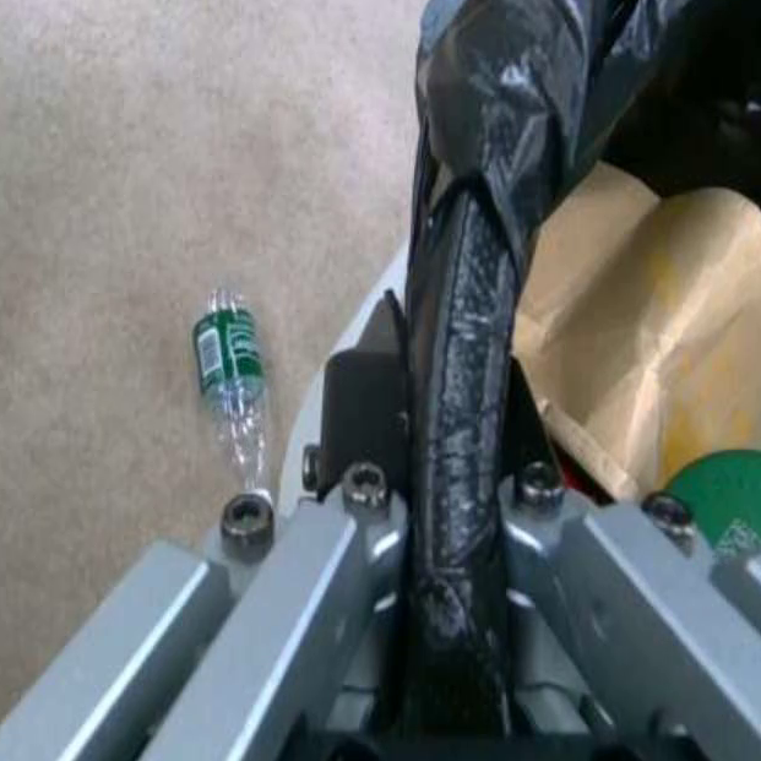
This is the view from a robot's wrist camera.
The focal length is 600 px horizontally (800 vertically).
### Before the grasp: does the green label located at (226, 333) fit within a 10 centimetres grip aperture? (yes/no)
yes

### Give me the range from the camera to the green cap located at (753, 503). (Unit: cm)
12.1 centimetres

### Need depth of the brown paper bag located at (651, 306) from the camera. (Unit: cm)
14.8 centimetres

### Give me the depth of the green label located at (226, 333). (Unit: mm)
556 millimetres

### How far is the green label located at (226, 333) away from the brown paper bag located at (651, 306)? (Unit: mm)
452 millimetres

